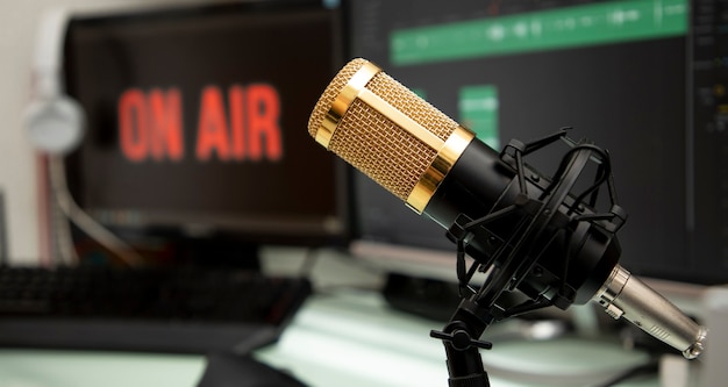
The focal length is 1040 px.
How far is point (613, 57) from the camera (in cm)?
77.5
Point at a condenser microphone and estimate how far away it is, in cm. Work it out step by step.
Location: (486, 191)
Edges: (326, 90), (702, 348)
Span in pixels = √((702 − 326)² + (348 − 90)²) = 456 px
Actual span ≈ 25.4 cm
Depth = focal length × actual span / span in pixels = 1040 × 25.4 / 456 = 57.9 cm
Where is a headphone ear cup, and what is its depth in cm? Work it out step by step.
Location: (55, 123)
Edges: (27, 107), (80, 140)
Span in pixels = √((80 − 27)² + (140 − 107)²) = 62 px
Actual span ≈ 6.6 cm
Depth = focal length × actual span / span in pixels = 1040 × 6.6 / 62 = 110.7 cm
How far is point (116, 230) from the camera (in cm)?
112.0
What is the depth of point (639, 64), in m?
0.762
